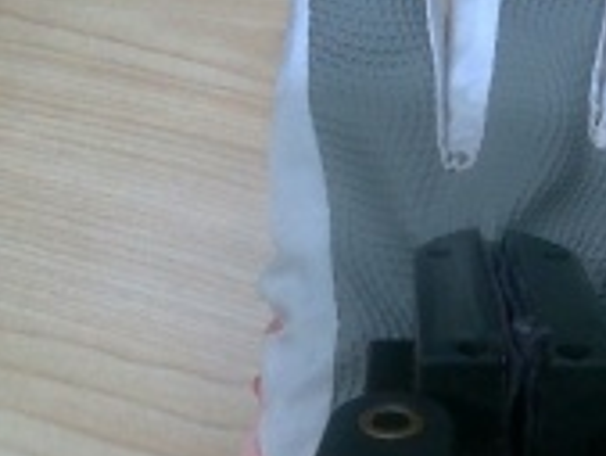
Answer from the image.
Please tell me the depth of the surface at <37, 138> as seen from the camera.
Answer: 22.4 centimeters
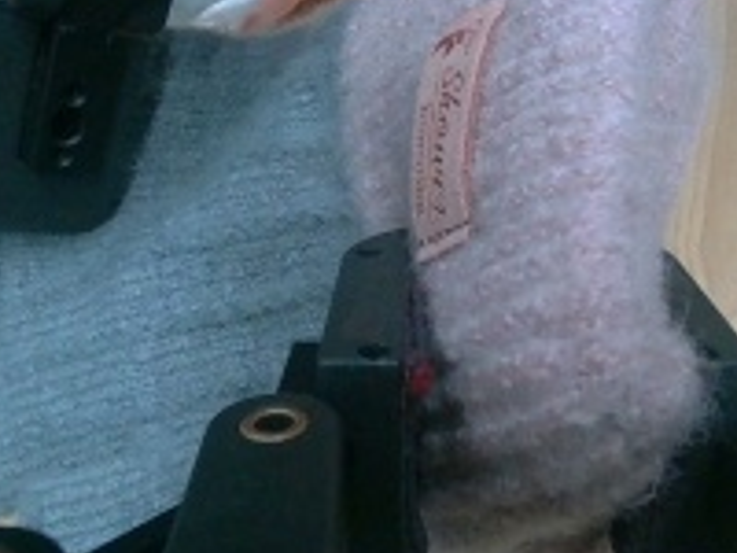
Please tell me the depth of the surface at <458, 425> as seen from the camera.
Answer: 8.5 centimeters
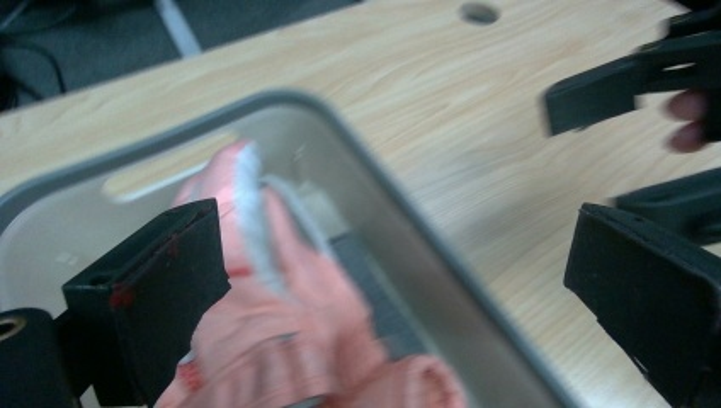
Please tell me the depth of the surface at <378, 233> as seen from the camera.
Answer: 24.0 centimeters
